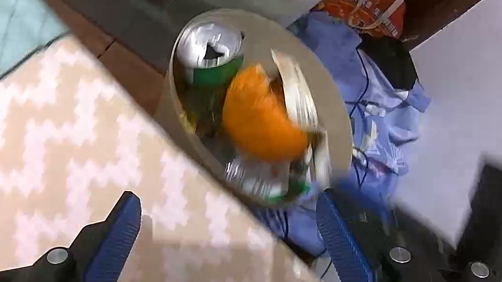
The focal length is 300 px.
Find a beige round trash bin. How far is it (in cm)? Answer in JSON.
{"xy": [329, 87], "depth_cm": 33.8}
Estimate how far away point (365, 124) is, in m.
0.63
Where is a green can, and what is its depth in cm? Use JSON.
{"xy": [211, 53], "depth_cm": 23.9}
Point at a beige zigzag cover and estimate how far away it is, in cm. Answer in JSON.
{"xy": [43, 185], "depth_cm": 12.8}
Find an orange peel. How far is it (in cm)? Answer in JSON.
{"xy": [263, 117], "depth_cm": 21.1}
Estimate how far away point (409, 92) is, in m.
0.72
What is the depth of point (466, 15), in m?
0.75
